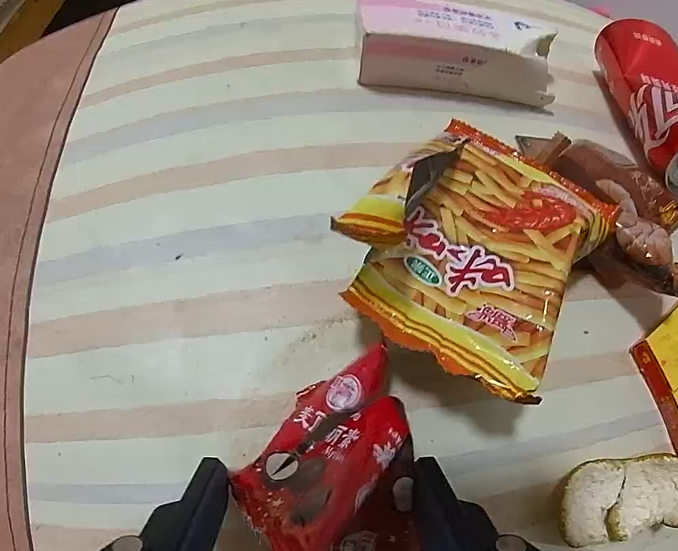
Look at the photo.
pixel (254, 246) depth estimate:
15.7 cm.
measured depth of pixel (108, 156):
17.7 cm.
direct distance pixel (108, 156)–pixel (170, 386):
12.2 cm.
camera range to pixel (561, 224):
13.0 cm.
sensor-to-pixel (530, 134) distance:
19.2 cm.
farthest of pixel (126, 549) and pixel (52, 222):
Pixel (52, 222).
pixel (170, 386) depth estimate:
13.3 cm.
